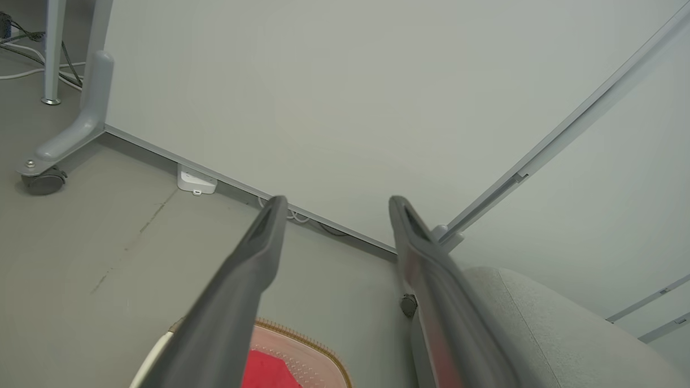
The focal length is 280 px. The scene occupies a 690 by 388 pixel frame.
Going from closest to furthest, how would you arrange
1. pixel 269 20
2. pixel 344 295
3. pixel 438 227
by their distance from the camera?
pixel 269 20 < pixel 344 295 < pixel 438 227

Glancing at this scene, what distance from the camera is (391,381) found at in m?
0.655

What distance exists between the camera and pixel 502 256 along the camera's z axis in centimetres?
97.8

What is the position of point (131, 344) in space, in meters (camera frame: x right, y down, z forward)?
(-0.344, 0.243, 0.438)

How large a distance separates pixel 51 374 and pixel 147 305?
149mm

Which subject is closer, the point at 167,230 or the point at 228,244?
the point at 167,230

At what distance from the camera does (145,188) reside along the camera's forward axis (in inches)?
25.74

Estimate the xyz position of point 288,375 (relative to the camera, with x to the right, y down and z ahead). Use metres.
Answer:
(-0.086, 0.275, 0.420)

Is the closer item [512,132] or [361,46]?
[361,46]

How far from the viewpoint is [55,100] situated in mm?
666

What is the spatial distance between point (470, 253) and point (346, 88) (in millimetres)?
719

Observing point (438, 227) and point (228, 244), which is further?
point (438, 227)

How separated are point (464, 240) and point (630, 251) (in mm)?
682

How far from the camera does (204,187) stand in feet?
2.400

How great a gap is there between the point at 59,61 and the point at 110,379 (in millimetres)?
809

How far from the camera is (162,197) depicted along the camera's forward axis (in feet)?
2.165

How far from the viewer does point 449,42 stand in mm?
546

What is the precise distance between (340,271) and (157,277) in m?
0.460

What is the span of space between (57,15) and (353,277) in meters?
0.969

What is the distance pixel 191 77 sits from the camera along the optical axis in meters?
0.565

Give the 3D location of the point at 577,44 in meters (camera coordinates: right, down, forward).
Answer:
(0.500, -0.321, 0.554)

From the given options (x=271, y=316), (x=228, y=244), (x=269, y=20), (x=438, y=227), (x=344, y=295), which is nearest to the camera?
(x=269, y=20)

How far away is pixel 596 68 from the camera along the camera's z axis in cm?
58.7
